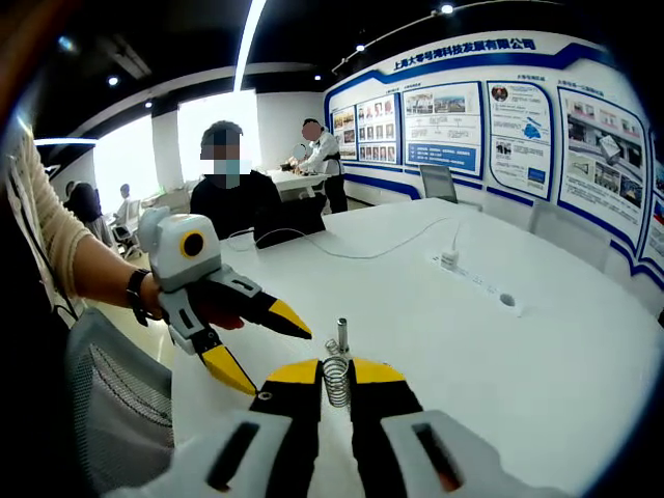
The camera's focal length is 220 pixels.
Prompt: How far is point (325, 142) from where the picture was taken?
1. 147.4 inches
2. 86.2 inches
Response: 2

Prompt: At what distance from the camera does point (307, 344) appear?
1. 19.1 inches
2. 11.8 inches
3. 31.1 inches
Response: 2

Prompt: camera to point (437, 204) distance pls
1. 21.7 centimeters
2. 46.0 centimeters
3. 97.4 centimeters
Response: 3

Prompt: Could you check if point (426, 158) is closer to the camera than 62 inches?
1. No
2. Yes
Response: 1

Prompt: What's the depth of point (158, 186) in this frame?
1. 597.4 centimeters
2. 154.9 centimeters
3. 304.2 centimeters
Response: 3

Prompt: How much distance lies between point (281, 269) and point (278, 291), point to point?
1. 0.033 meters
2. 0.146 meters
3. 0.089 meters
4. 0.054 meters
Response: 3

